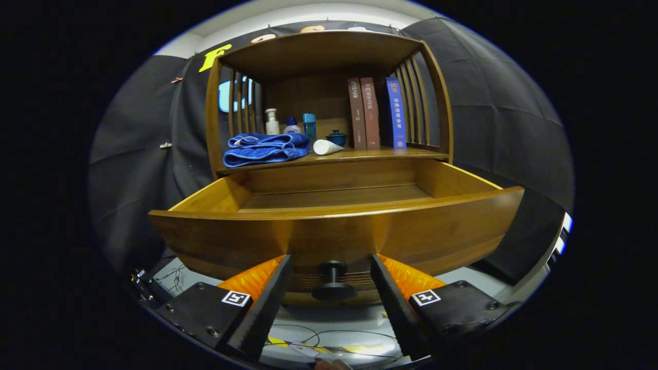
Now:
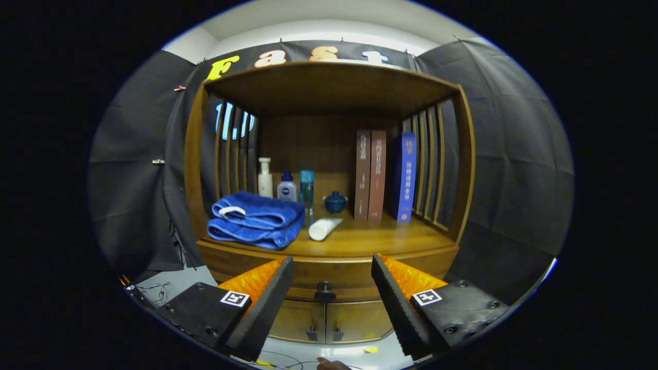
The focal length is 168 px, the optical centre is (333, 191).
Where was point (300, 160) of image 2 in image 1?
[302, 112]
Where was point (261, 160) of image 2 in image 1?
[267, 111]
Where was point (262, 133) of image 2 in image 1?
[266, 96]
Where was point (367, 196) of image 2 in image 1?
[363, 126]
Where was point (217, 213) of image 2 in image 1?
[232, 145]
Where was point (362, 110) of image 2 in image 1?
[351, 66]
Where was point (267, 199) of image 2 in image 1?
[276, 135]
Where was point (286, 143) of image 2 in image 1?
[288, 100]
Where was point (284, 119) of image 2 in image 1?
[284, 82]
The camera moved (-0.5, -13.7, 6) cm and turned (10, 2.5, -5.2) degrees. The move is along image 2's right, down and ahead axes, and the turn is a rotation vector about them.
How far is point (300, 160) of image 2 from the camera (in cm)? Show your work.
Match in image 1: (302, 112)
Lens distortion: too large to triangulate
Depth ≈ 58.4 cm
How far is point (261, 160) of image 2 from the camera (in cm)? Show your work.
Match in image 1: (267, 111)
Lens distortion: too large to triangulate
Depth ≈ 45.0 cm
